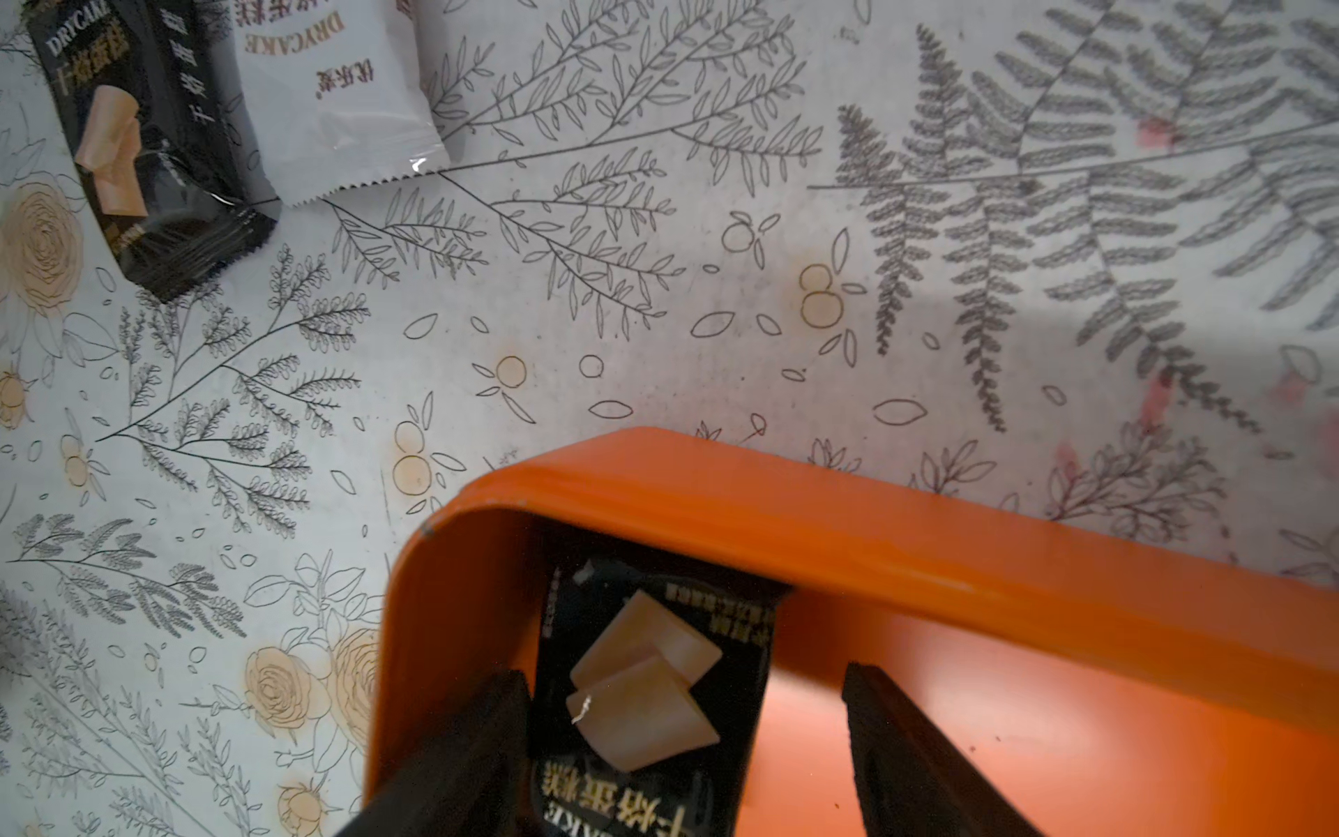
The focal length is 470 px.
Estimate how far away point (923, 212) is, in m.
0.098
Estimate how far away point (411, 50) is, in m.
0.112
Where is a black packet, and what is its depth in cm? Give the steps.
Pixel: (676, 797)
Edges: (536, 677), (756, 726)
Size in the image = sqrt((756 - 536)**2 + (726 - 677)**2) = 225 px
Real size ~ 4.2 cm
Distance = focal length * real size / size in the image = 470 * 4.2 / 225 = 8.8 cm
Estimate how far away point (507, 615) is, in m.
0.089
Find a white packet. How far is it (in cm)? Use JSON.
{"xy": [328, 56], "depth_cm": 11.1}
